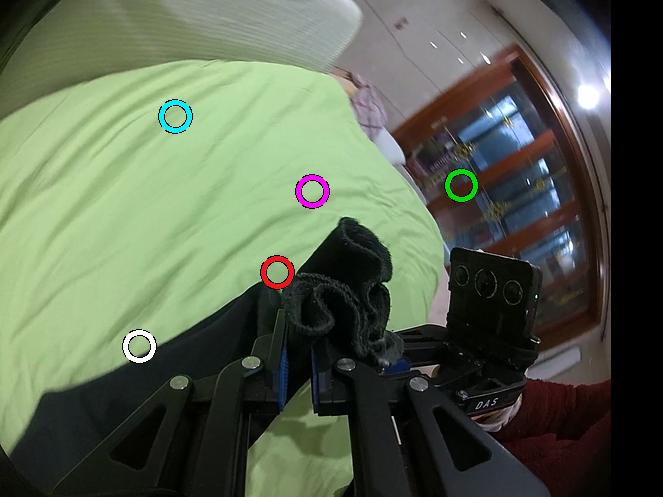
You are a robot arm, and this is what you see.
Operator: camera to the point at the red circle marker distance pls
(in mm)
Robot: 294 mm
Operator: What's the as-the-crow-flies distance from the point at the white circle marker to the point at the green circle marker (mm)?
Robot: 2744 mm
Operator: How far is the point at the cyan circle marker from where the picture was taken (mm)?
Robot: 267 mm
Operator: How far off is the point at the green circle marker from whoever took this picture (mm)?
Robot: 2008 mm
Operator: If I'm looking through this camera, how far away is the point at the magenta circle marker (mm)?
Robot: 392 mm
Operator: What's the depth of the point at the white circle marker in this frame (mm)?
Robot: 166 mm
